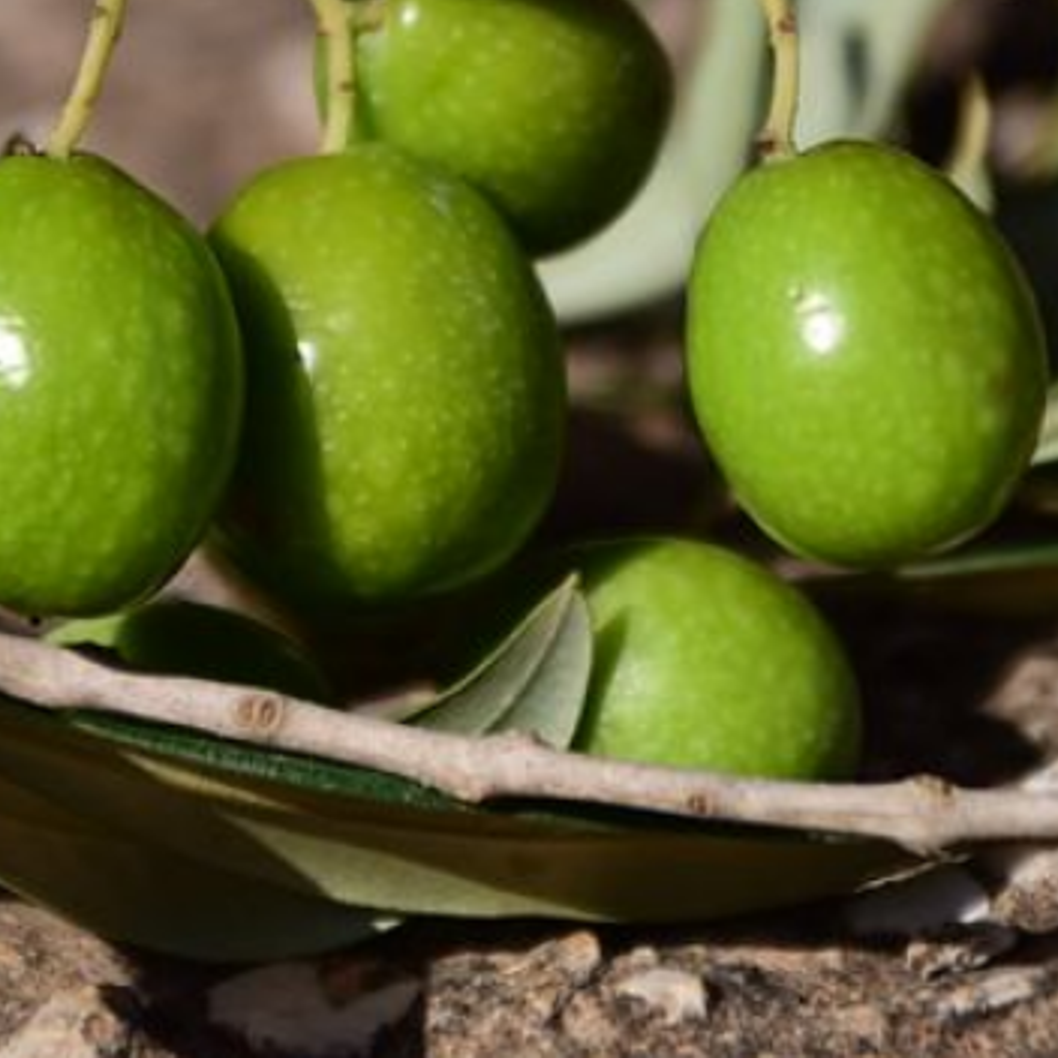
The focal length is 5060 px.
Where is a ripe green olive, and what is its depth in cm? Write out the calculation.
Pixel: (386, 386)
Edges: (374, 145), (392, 602)
Size in the image = √((392 − 374)² + (602 − 145)²) = 457 px
True size ≈ 2.3 cm
Depth = focal length × true size / size in the image = 5060 × 2.3 / 457 = 25.5 cm
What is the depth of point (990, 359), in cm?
24.8
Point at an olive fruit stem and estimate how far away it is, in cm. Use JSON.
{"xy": [97, 34], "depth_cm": 25.7}
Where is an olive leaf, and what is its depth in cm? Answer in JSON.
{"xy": [371, 822], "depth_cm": 25.3}
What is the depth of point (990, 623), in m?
0.294
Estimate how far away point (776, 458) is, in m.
0.250
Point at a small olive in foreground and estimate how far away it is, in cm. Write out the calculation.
Pixel: (864, 356)
Edges: (807, 151), (915, 557)
Size in the image = √((915 − 807)² + (557 − 151)²) = 420 px
True size ≈ 2.1 cm
Depth = focal length × true size / size in the image = 5060 × 2.1 / 420 = 25.3 cm
